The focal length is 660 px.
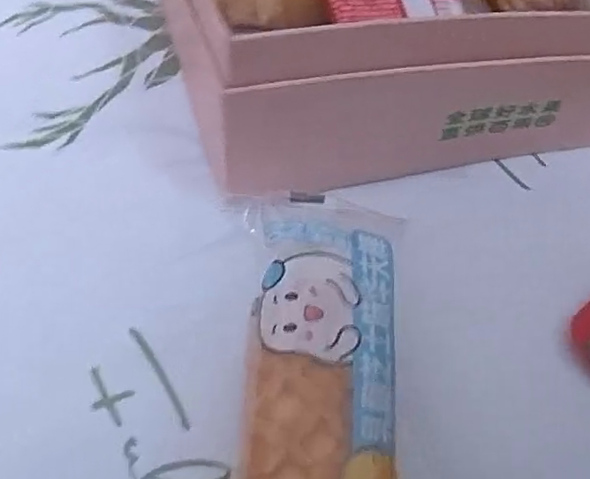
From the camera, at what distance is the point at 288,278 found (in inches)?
6.30

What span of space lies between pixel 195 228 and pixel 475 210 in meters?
0.098

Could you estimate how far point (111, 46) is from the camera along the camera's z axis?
286mm

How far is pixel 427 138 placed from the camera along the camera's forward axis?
22.5 cm

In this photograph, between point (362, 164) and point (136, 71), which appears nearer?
point (362, 164)

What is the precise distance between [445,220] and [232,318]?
0.270ft

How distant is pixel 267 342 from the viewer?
0.151m

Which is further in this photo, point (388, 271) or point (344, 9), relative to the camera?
point (344, 9)

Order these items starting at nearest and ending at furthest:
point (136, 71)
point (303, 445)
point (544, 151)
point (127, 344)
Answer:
1. point (303, 445)
2. point (127, 344)
3. point (544, 151)
4. point (136, 71)

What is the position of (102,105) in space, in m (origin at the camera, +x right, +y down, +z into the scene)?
(-0.078, -0.057, 0.260)

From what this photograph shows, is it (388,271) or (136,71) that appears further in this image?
(136,71)

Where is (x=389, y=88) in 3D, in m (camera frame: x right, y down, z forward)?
(0.029, -0.047, 0.200)

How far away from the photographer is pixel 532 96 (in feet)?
0.726

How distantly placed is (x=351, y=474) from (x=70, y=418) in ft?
0.296

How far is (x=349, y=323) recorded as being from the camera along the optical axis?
5.97 inches

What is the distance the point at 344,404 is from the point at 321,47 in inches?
3.95

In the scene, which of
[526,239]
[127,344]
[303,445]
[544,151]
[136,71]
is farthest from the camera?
[136,71]

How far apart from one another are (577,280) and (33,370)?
0.181 meters

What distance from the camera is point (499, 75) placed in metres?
0.209

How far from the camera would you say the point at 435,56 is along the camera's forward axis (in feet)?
0.645

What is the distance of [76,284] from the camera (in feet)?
0.676

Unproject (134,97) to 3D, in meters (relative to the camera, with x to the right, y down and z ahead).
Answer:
(-0.065, -0.060, 0.263)

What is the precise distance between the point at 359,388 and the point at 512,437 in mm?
65
